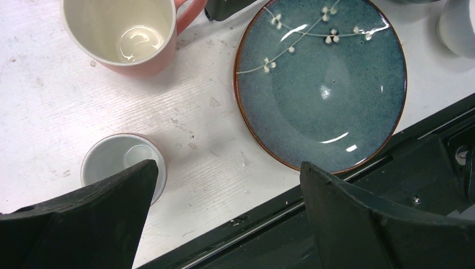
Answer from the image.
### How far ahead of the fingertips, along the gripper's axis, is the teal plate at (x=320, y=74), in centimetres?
About 16.2 centimetres.

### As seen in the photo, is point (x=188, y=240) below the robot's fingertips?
Yes.

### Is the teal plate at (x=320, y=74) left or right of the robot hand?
Right.

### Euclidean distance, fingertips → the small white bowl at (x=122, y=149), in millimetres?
About 175 millimetres.

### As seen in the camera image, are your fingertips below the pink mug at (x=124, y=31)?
Yes.

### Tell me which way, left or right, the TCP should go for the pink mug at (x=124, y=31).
Left.

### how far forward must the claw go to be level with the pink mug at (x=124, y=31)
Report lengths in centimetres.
About 18.3 centimetres.

